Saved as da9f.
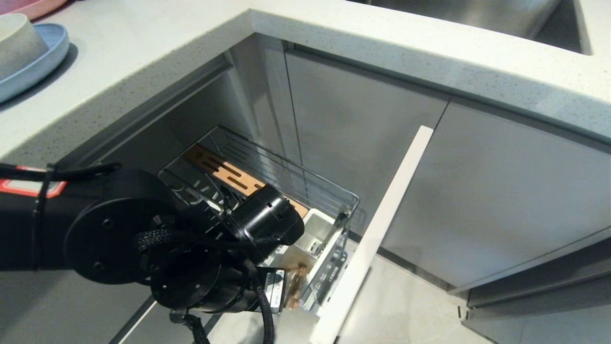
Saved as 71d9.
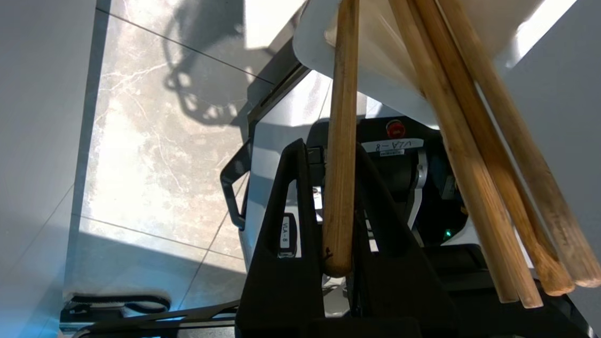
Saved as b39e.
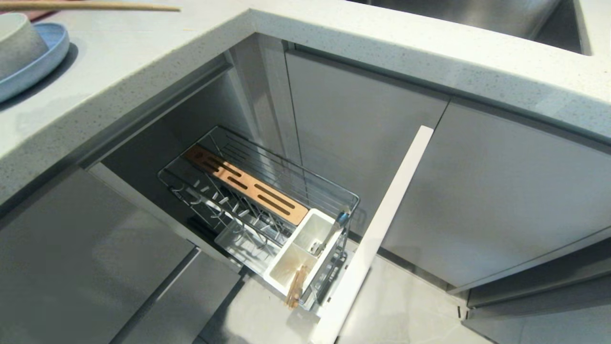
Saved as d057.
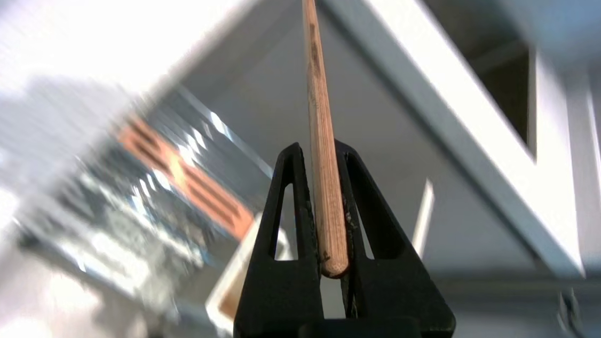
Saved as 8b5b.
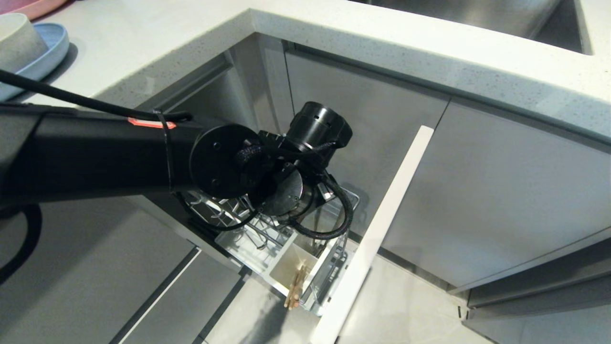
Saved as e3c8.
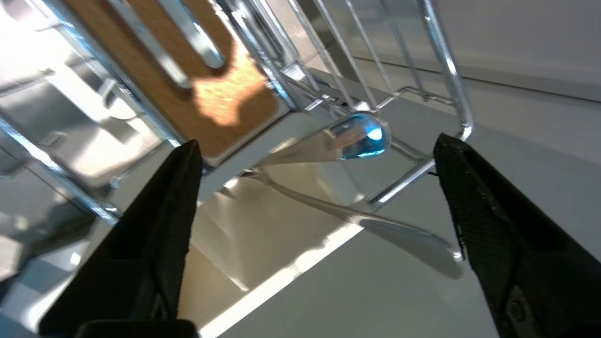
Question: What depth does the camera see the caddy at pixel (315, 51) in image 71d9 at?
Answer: about 12.3 centimeters

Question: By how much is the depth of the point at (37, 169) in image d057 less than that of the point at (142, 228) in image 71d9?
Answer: 80.8 centimeters

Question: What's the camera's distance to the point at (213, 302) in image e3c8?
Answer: about 19.3 centimeters

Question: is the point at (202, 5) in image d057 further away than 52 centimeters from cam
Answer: nope

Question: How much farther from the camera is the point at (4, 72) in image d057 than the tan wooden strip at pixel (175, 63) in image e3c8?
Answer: 4.1 centimeters

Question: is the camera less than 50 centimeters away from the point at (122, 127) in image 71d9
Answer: nope

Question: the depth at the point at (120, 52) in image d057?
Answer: about 22.4 centimeters

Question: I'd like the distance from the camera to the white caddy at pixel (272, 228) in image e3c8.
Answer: about 21.5 centimeters

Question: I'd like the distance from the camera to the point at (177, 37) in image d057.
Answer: about 25.4 centimeters

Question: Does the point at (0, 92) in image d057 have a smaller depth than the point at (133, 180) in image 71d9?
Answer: yep

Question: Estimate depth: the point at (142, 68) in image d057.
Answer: about 23.0 centimeters

